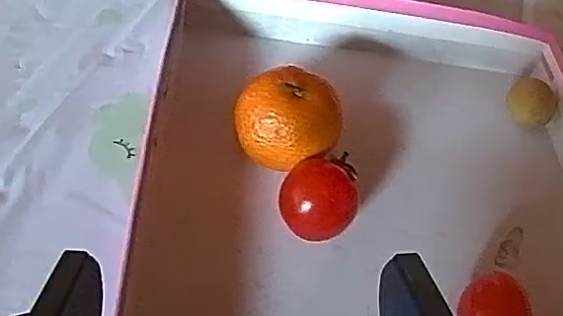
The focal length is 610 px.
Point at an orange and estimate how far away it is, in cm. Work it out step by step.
Pixel: (289, 112)
Opposite edges: (238, 139), (335, 92)
Size in pixels = sqrt((335 - 238)^2 + (139 - 92)^2) = 108 px
Physical size ≈ 3.9 cm
Depth = focal length * physical size / size in pixels = 610 * 3.9 / 108 = 22.0 cm
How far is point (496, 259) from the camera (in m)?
0.214
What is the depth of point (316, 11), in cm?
27.4
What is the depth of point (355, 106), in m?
0.259
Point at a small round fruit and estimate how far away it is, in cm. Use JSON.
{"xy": [498, 303], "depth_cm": 17.6}
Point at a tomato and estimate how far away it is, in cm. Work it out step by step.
Pixel: (317, 197)
Opposite edges: (318, 156), (318, 240)
Size in pixels = 240 - 156 = 84 px
Physical size ≈ 2.8 cm
Depth = focal length * physical size / size in pixels = 610 * 2.8 / 84 = 20.3 cm
